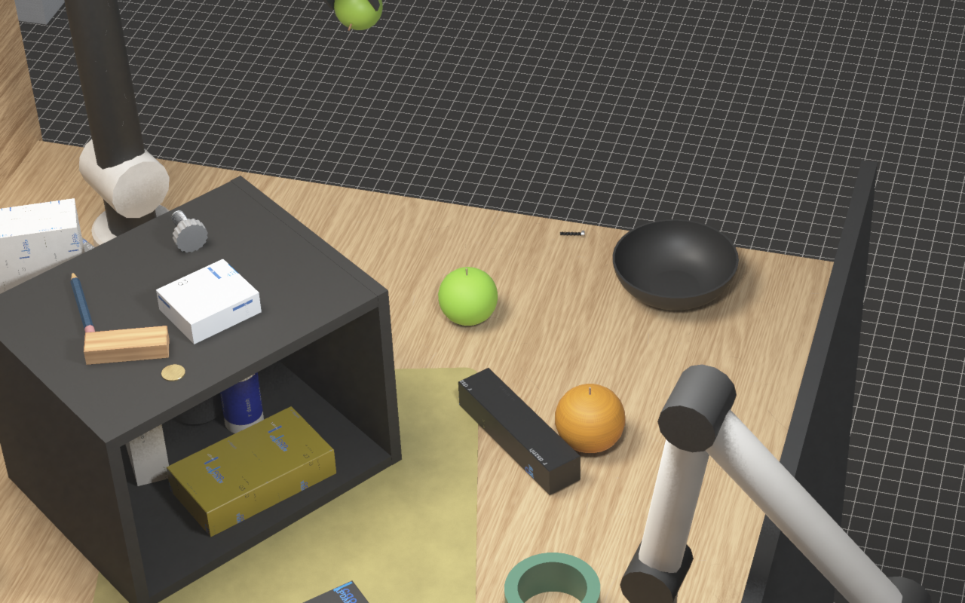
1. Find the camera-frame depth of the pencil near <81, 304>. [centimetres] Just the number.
243
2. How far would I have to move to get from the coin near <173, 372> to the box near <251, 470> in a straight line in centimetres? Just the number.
23
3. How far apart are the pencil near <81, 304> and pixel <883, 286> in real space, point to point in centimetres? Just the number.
204
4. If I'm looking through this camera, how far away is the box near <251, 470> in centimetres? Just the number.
253
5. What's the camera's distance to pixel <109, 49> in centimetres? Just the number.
272
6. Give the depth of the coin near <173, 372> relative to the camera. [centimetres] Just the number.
235
